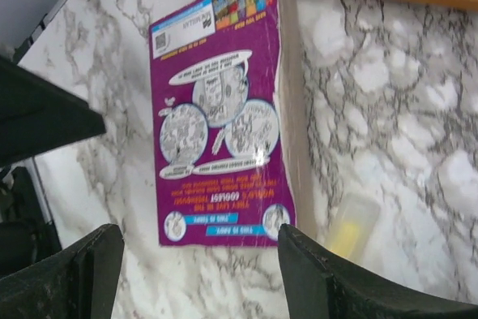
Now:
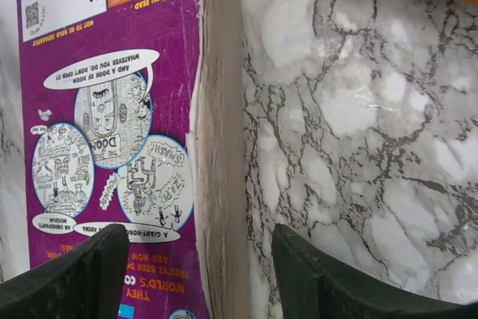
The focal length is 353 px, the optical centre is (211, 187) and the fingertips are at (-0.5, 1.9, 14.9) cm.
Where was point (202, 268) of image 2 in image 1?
[287, 174]
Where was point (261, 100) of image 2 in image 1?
[314, 78]
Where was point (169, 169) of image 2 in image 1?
[261, 119]
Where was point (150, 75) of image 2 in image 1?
[246, 66]
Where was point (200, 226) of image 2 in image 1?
[285, 147]
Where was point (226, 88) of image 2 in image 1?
[294, 69]
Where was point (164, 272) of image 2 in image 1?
[259, 185]
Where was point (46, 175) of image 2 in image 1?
[171, 140]
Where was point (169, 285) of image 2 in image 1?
[263, 193]
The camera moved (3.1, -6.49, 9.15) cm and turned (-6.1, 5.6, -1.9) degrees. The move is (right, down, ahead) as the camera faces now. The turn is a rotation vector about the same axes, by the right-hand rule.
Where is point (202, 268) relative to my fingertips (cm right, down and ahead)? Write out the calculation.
Match in image 1: (287, 174)
Lens distortion: small
Corrected for the turn = (287, 174) rotated by (6.1, -5.6, 1.9) degrees = (253, 139)
Disparity in y = 139 - 268 = -129 px
Pixels from centre = 139 - 187 = -48 px
Depth = (focal length * move down - pixels from centre * move ahead) / disparity = (353 * (-6.49) - (-48) * 9.15) / (-129) = (-2290.97 - (-439.2)) / (-129) = -1851.77 / (-129) = 14.4 cm
Right of the camera = (x - centre x) * depth / focal length = (202 - 211) * 14.4 / 353 = -0.4 cm
Down from the camera = (y - centre y) * depth / focal length = (268 - 187) * 14.4 / 353 = 3.3 cm
Offset = (right, down, depth) - fingertips = (-0.4, 3.3, 14.4) - (-0.5, 1.9, 14.9) = (0.1, 1.4, -0.5) cm
Between the fingers? yes
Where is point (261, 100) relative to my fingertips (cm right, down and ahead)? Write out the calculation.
Match in image 1: (314, 78)
Lens distortion: small
Corrected for the turn = (314, 78) rotated by (6.1, -5.6, 1.9) degrees = (285, 42)
Disparity in y = 42 - 100 = -58 px
Pixels from centre = 42 - 187 = -145 px
Depth = (focal length * move down - pixels from centre * move ahead) / disparity = (353 * (-6.49) - (-145) * 9.15) / (-58) = (-2290.97 - (-1326.75)) / (-58) = -964.22 / (-58) = 16.6 cm
Right of the camera = (x - centre x) * depth / focal length = (261 - 211) * 16.6 / 353 = 2.4 cm
Down from the camera = (y - centre y) * depth / focal length = (100 - 187) * 16.6 / 353 = -4.1 cm
Offset = (right, down, depth) - fingertips = (2.4, -4.1, 16.6) - (-0.5, 1.9, 14.9) = (2.9, -6.0, 1.7) cm
Between the fingers? no
